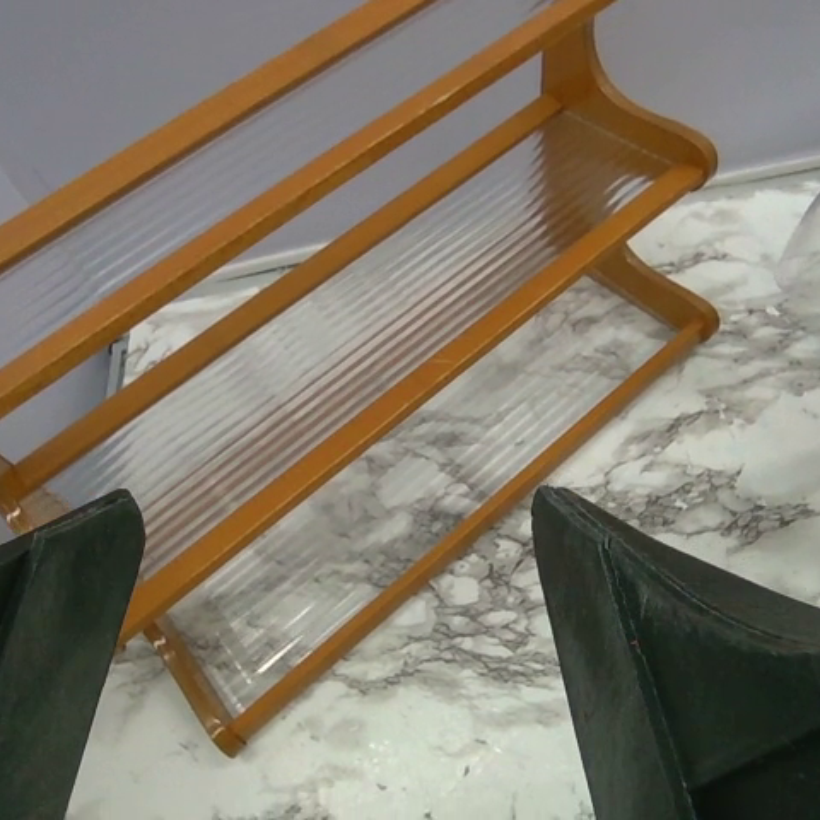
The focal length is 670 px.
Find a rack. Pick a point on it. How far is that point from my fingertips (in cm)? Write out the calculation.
Where the fingertips would meet: at (335, 502), depth ≈ 14.9 cm
Rack: at (306, 402), depth ≈ 60.0 cm
Ahead = object depth − fingertip depth = 60.0 − 14.9 = 45.1 cm
Right of the fingertips ≈ -4.8 cm
Down from the fingertips ≈ -3.3 cm
Total distance = √(ahead² + right² + down²) = √(45.1² + (-4.8)² + (-3.3)²) = 45.5 cm
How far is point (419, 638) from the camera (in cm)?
47.5
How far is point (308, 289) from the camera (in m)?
0.451
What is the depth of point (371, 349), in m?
0.615
